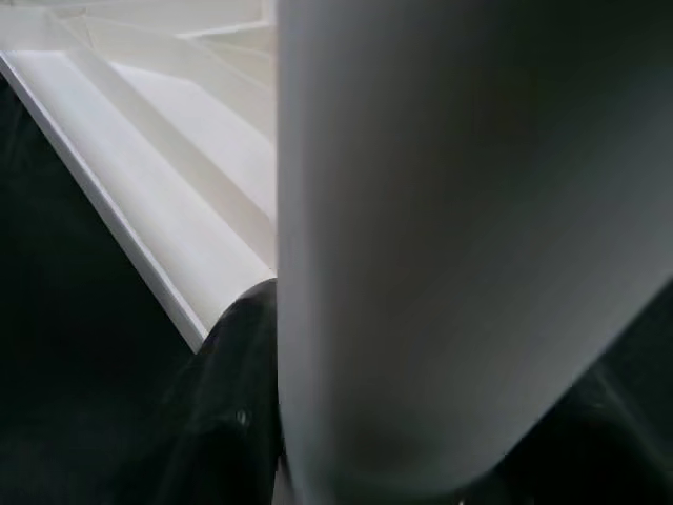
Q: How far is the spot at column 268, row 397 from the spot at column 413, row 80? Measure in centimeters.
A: 4.6 cm
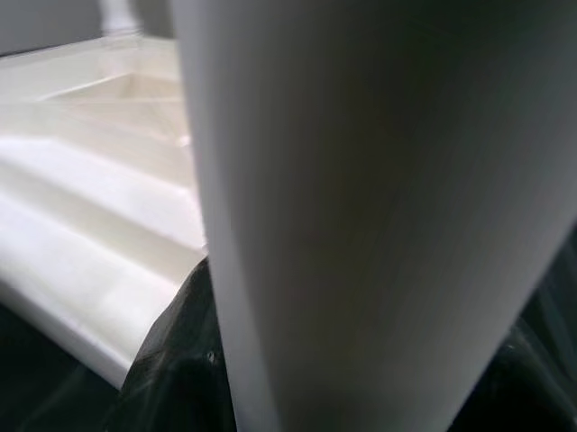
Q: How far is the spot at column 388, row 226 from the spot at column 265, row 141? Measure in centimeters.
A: 2.1 cm
